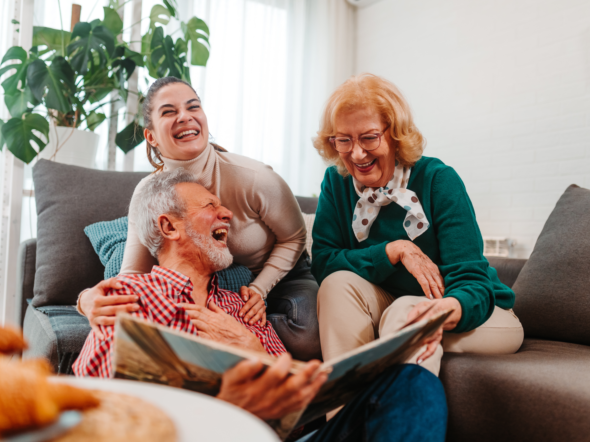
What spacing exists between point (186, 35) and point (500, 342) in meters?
2.28

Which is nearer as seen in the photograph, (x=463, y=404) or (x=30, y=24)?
(x=463, y=404)

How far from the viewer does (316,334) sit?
136 centimetres

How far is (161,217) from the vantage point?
3.97 feet

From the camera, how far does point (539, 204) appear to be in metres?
2.75

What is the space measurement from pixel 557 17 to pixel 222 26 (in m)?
2.22

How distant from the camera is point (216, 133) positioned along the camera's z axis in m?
3.39

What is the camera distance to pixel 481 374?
3.47ft

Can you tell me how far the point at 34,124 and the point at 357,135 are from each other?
1.59 meters

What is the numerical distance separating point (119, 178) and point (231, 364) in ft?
5.16

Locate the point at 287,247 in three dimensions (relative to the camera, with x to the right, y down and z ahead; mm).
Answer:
(-24, 92, 1583)

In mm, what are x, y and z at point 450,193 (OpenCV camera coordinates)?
(432, -78, 1262)

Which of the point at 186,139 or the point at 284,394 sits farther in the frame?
the point at 186,139

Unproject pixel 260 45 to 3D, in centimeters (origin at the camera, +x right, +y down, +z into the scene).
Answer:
(-27, -138, 357)

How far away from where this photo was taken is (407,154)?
1.34 m

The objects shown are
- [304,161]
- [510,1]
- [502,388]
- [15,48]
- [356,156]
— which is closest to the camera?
[502,388]

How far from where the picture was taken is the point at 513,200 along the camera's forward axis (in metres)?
2.88

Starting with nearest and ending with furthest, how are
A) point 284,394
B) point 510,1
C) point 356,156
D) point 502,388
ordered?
1. point 284,394
2. point 502,388
3. point 356,156
4. point 510,1

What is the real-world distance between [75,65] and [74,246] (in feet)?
3.29

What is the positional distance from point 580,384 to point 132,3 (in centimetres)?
291

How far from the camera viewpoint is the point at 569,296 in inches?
55.3

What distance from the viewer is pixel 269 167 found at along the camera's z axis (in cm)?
160

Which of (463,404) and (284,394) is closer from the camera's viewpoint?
(284,394)
